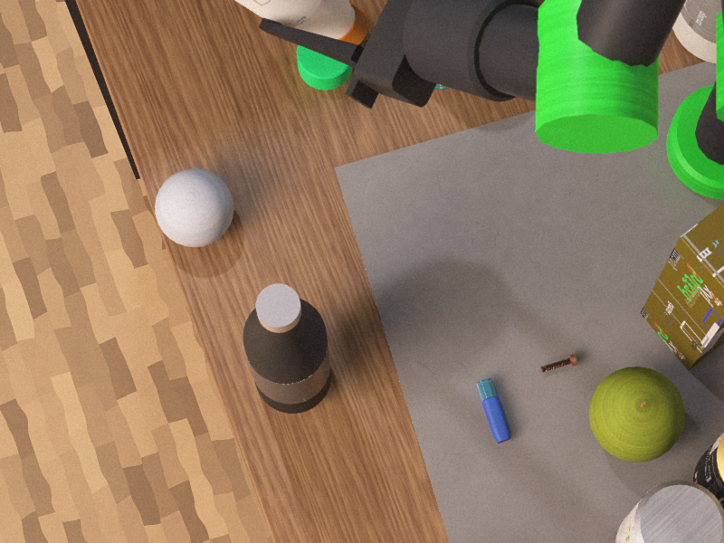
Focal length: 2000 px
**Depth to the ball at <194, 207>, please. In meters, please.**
1.54 m

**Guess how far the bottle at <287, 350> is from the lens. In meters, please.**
1.40 m

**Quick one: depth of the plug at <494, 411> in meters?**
1.54 m

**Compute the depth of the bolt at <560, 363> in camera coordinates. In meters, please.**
1.56 m

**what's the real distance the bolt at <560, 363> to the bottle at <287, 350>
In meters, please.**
0.26 m

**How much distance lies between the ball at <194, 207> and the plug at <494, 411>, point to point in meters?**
0.28 m

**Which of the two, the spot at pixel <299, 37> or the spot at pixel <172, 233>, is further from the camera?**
The spot at pixel <172, 233>

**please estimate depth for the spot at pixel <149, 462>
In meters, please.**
2.20 m

